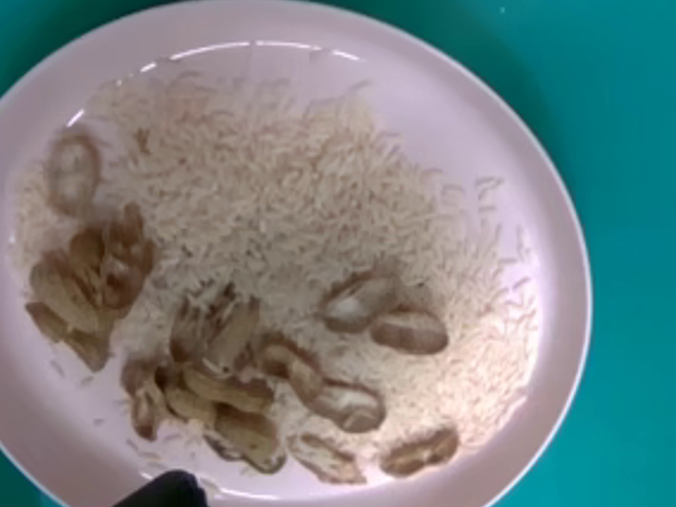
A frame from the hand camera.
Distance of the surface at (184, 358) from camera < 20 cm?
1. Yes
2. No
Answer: 2
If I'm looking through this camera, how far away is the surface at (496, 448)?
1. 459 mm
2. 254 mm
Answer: 2
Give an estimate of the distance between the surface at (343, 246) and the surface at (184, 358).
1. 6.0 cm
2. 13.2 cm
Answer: 1
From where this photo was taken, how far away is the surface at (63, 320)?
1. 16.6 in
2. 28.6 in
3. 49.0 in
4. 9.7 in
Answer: 4
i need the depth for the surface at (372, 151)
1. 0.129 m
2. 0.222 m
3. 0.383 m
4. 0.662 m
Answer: 2
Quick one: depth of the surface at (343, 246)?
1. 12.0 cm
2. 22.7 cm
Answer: 2
